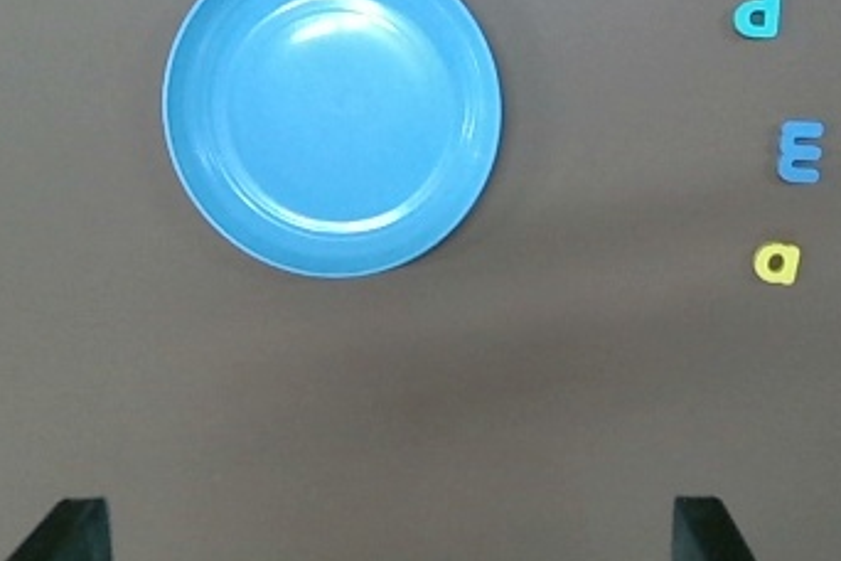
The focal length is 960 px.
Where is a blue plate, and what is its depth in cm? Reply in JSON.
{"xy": [333, 109], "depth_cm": 57.1}
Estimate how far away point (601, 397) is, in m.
0.59
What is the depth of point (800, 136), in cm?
56.3
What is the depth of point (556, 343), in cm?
58.9
